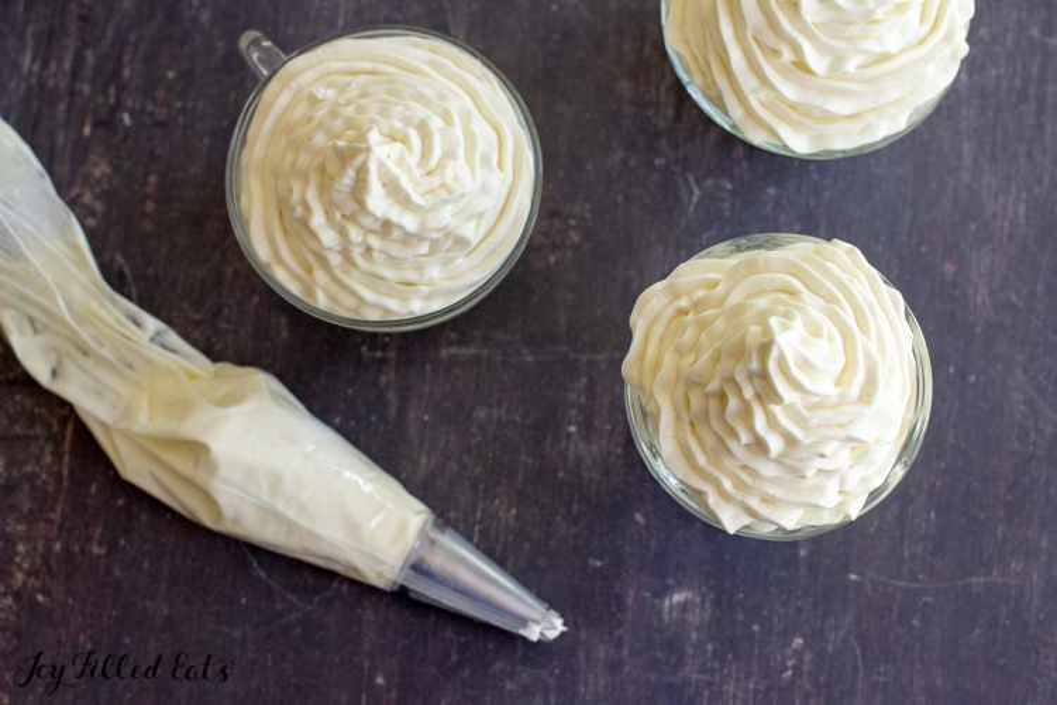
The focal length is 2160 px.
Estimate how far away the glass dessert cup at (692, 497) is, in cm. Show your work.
Endpoints: (622, 387), (934, 385)
True size ≈ 8.9 cm
Size in pixels = √((934 − 622)² + (387 − 385)²) = 312 px
Distance = focal length × true size / size in pixels = 2160 × 8.9 / 312 = 61.6 cm
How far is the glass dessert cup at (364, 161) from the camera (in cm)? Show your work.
Endpoints: (227, 179), (540, 179)
True size ≈ 9.1 cm
Size in pixels = 540 − 227 = 313 px
Distance = focal length × true size / size in pixels = 2160 × 9.1 / 313 = 62.8 cm
